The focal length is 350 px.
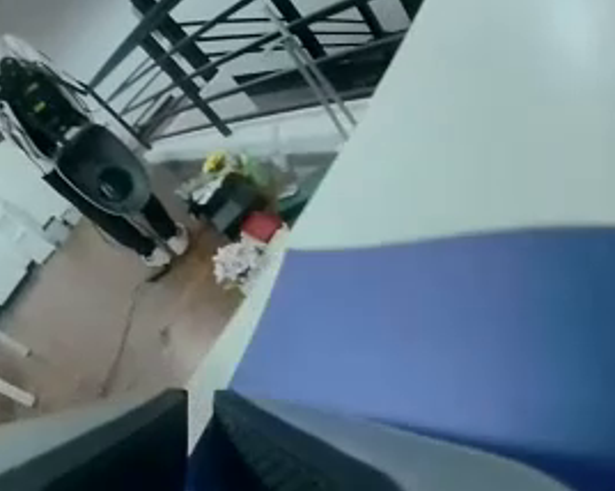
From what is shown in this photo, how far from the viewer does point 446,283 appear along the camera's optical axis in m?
0.133

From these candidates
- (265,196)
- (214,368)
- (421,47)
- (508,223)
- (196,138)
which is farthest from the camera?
(196,138)

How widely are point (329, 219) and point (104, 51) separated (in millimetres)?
4745

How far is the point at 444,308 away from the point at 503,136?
0.280 feet

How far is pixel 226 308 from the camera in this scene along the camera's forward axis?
1454 millimetres

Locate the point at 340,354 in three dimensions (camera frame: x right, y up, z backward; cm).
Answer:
(1.4, -4.2, -13.6)

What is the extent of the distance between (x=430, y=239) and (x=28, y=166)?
4504 mm

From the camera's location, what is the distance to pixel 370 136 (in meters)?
0.204

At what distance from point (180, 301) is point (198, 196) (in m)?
0.611

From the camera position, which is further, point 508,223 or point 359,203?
point 359,203

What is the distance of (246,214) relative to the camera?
155.7cm

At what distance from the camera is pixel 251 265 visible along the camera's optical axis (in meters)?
1.202

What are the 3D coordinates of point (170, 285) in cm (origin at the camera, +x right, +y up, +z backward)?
(-72.0, -22.7, -176.3)

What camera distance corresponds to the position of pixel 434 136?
0.580 feet

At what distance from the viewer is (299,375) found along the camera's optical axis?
0.138 metres

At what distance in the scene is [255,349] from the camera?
0.154 m

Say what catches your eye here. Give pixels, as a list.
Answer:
- blue cover (473, 340)
